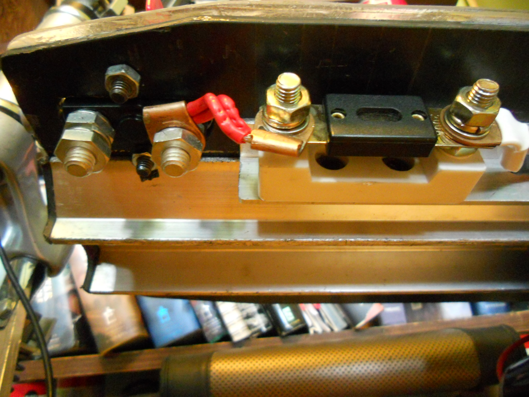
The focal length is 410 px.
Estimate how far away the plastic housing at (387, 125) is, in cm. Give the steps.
Endpoints: (327, 124), (434, 127)
Physical size ≈ 3.6 cm
Size in pixels = √((434 - 327)² + (127 - 124)²) = 107 px
Distance = focal length · physical size / size in pixels = 410 · 3.6 / 107 = 13.8 cm
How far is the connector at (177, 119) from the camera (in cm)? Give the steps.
Endpoints: (147, 132), (202, 133)
Physical size ≈ 2.0 cm
Size in pixels = √((202 - 147)² + (133 - 132)²) = 55 px
Distance = focal length · physical size / size in pixels = 410 · 2.0 / 55 = 14.9 cm
